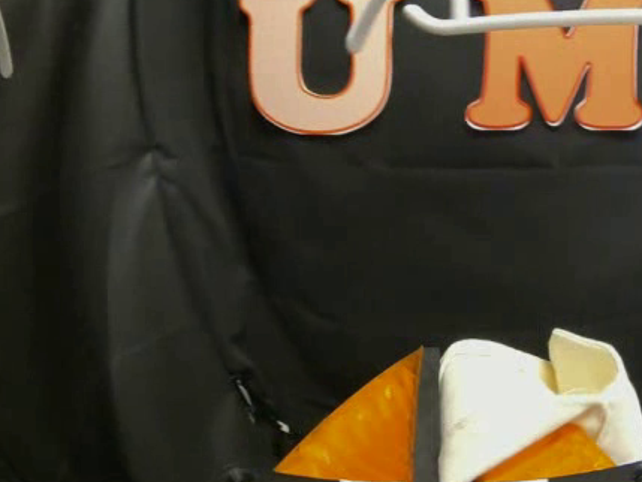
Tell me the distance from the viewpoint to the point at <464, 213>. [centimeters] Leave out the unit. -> 78.2
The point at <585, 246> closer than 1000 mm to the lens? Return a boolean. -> True
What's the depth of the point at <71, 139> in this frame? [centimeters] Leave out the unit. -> 79.8
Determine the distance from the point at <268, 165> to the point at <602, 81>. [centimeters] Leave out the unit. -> 61.1
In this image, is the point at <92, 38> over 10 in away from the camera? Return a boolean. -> True
